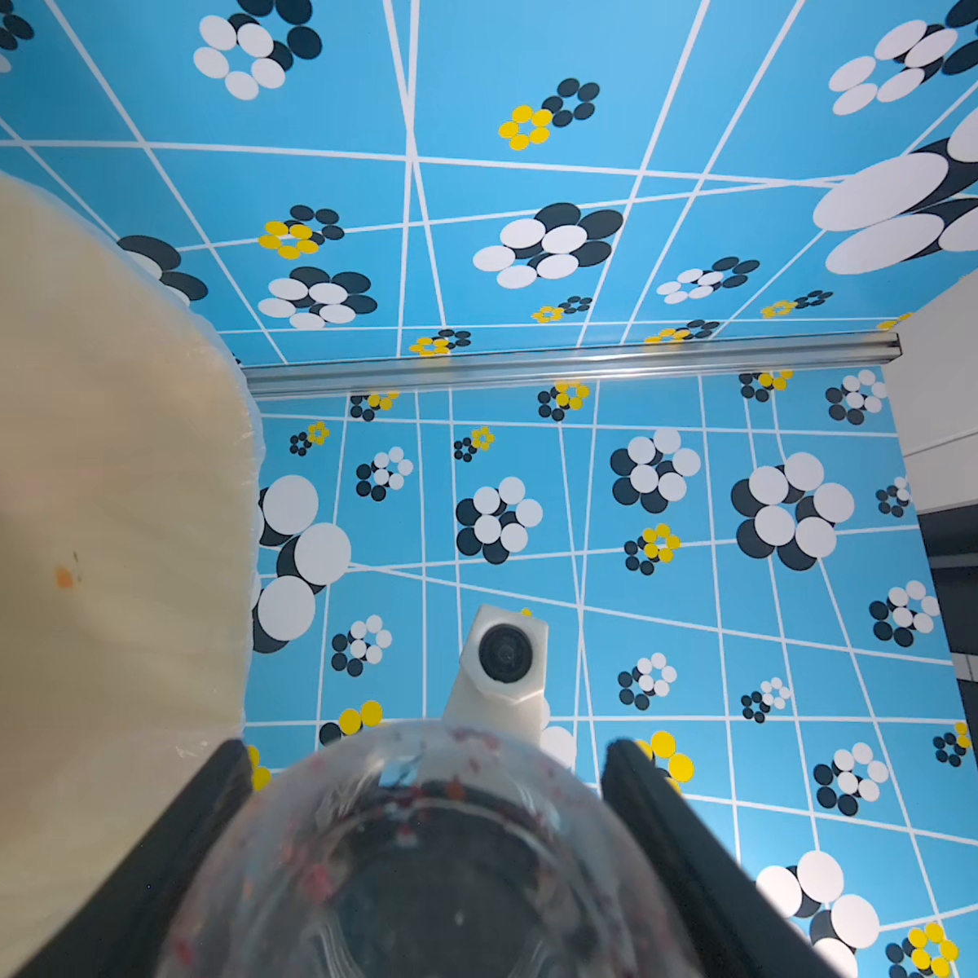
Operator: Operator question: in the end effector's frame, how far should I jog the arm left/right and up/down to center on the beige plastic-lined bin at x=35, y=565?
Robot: Left 20.5 centimetres, down 9.1 centimetres.
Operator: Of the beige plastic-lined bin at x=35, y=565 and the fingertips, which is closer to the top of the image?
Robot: The beige plastic-lined bin at x=35, y=565.
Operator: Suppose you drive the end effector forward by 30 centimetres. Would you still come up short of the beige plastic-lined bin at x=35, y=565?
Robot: No.
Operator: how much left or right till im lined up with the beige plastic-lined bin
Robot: Left 20.5 centimetres.
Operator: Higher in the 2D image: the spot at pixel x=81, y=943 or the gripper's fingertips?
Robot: The gripper's fingertips.
